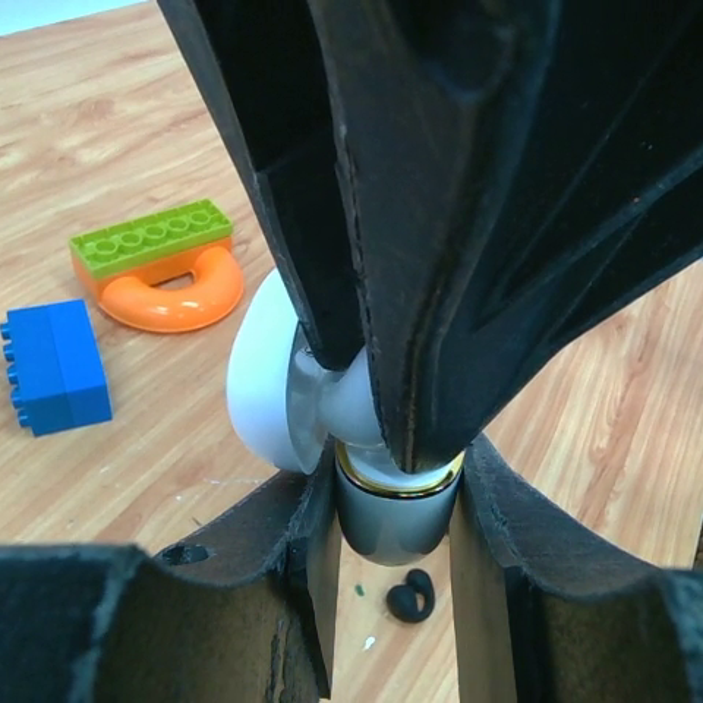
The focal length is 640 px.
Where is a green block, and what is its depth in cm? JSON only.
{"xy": [113, 249], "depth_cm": 39.0}
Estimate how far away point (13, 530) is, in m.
0.292
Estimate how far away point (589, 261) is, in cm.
6.7
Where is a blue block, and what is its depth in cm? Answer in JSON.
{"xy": [60, 399], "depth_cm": 31.3}
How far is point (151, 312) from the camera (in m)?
0.382
